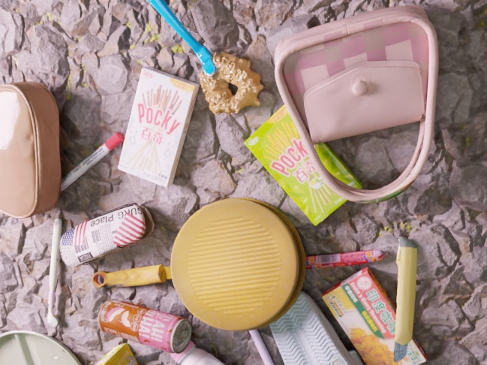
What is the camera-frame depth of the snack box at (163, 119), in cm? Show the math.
Edges: (171, 75), (142, 179)
Physical size parallel to the image plane ≈ 15.9 cm
Size in the image = √((171 − 142)² + (179 − 75)²) = 108 px
Focal length ≈ 690 px
Distance from the camera = focal length × physical size / size in the image = 690 × 15.9 / 108 = 101.6 cm
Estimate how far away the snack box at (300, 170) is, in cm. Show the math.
Edges: (265, 121), (340, 206)
Physical size parallel to the image plane ≈ 15.7 cm
Size in the image = √((340 − 265)² + (206 − 121)²) = 113 px
Distance from the camera = focal length × physical size / size in the image = 690 × 15.7 / 113 = 95.9 cm
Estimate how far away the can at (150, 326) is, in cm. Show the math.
Edges: (99, 312), (190, 339)
Physical size parallel to the image plane ≈ 15.0 cm
Size in the image = √((190 − 99)² + (339 − 312)²) = 95 px
Distance from the camera = focal length × physical size / size in the image = 690 × 15.0 / 95 = 108.9 cm
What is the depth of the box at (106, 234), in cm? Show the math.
Edges: (60, 252), (152, 217)
Physical size parallel to the image plane ≈ 15.3 cm
Size in the image = √((152 − 60)² + (252 − 217)²) = 98 px
Distance from the camera = focal length × physical size / size in the image = 690 × 15.3 / 98 = 107.7 cm
